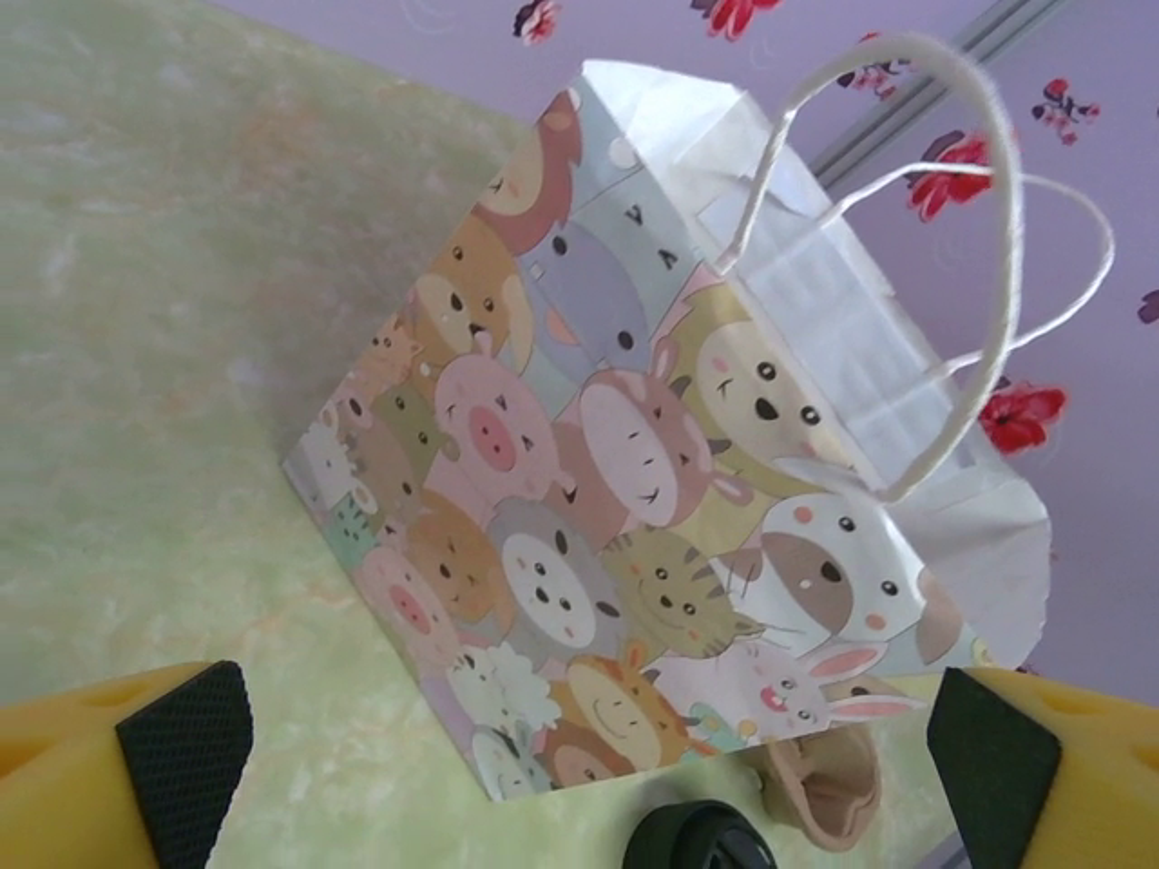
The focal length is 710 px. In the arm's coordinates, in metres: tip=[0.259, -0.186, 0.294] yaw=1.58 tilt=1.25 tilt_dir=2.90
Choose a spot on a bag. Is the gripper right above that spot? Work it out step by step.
Bag: pixel (593, 475)
Going straight down, the gripper lands at: (158, 852)
Error right in the picture ≈ 0.064 m
Error up in the picture ≈ 0.101 m
Picture right, in the arm's axes = (cos(yaw), sin(yaw)) = (cos(1.58), sin(1.58)) = (-0.009, 1.000)
Picture up, in the arm's axes = (-sin(yaw), cos(yaw)) = (-1.000, -0.009)
Move = error right × picture right + error up × picture up = 0.064 × (-0.009, 1.000) + 0.101 × (-1.000, -0.009) = (-0.102, 0.063) m
Goal = tip + move = (0.259, -0.186) + (-0.102, 0.063) = (0.157, -0.123) m
Length of the move = √((-0.102)² + 0.063²) = 0.120 m
Lined up (within 0.02 m)? 0.120 ≥ 0.02, so no
